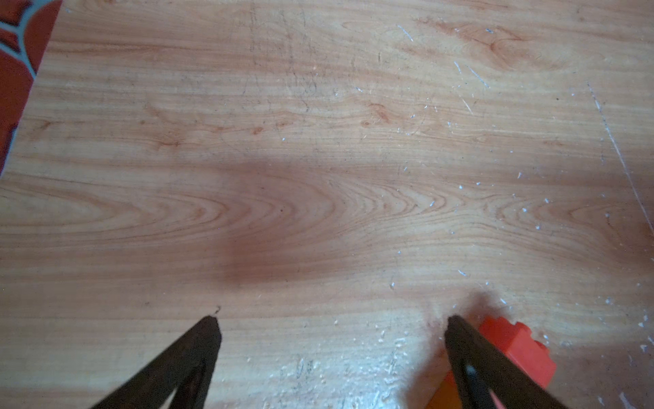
[INFO] measured depth of the red brick seen at 514,343: 15.2cm
[INFO] pixel 187,19 → the red brick seen at 514,343 length: 36.3cm
[INFO] pixel 233,68 range from camera: 21.0cm
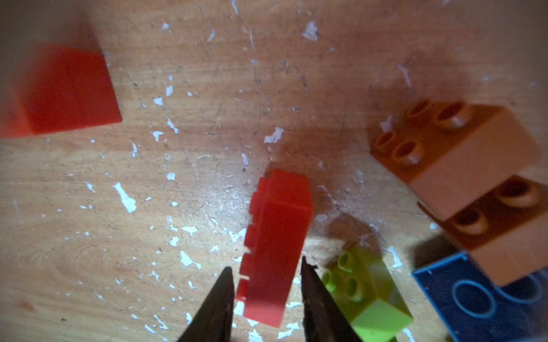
[INFO] measured depth of the long red brick seen at 278,236: 7.6cm
[INFO] the long red brick seen at 278,236 → the lime brick seen at 364,293 length: 4.8cm
[INFO] the blue brick seen at 480,298 range from camera: 8.6cm
